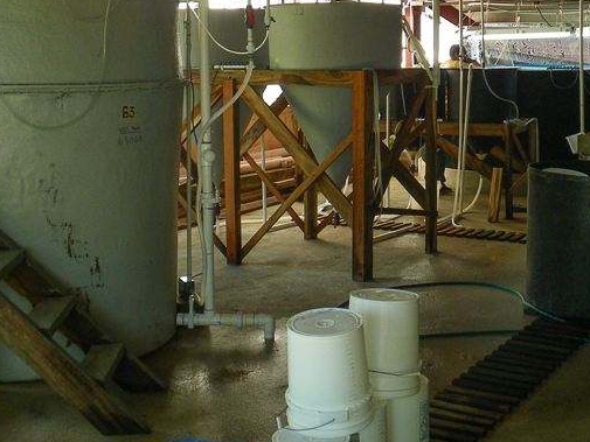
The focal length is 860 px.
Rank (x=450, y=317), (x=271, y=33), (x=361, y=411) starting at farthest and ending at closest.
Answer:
(x=271, y=33), (x=450, y=317), (x=361, y=411)

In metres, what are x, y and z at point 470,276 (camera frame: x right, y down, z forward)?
(1.31, 0.42, 6.36)

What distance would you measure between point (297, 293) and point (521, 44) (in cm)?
1380

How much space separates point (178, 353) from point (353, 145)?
2263 mm

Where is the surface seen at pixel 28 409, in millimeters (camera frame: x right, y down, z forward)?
(-1221, 868, 4124)

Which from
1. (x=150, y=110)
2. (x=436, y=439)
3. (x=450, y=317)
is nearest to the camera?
(x=436, y=439)

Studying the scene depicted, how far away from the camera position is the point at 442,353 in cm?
472

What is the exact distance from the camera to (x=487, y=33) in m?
17.9

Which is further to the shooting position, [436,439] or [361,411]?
[436,439]

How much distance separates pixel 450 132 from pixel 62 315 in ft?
18.6

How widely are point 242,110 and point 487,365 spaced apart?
3.90m

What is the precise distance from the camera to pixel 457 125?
29.2 ft

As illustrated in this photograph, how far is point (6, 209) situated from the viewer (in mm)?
4197

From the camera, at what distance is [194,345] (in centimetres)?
495

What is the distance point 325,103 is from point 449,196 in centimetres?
389

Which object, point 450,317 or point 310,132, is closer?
point 450,317

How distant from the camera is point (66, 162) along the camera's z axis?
13.8 ft

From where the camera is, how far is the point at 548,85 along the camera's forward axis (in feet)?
31.2

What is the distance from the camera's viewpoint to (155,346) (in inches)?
189

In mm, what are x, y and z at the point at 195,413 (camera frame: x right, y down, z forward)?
(-445, 871, 4000)

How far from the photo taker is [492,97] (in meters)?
9.52

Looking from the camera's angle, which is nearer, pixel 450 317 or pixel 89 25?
pixel 89 25

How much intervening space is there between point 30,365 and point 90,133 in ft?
3.84
